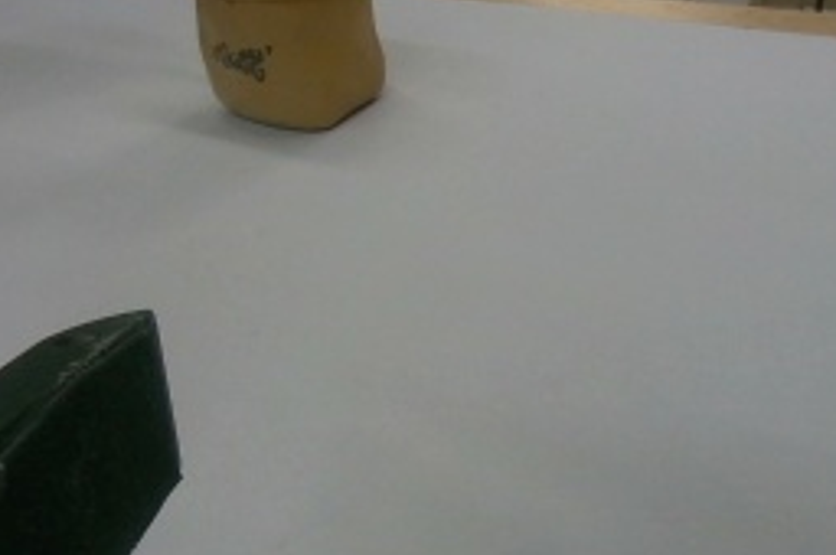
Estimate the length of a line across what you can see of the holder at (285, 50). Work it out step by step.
Actual span ≈ 8.1 cm
Opposite edges: (200, 47), (380, 47)
Apparent span = 380 - 200 = 180 px
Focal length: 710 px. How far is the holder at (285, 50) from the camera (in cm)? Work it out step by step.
Depth = focal length · actual span / apparent span = 710 · 8.1 / 180 = 31.9 cm
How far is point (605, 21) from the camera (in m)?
0.403
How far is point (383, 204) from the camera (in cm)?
27.3
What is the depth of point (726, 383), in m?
0.188
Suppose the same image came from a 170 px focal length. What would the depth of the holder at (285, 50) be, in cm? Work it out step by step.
Depth = focal length · actual span / apparent span = 170 · 8.1 / 180 = 7.7 cm
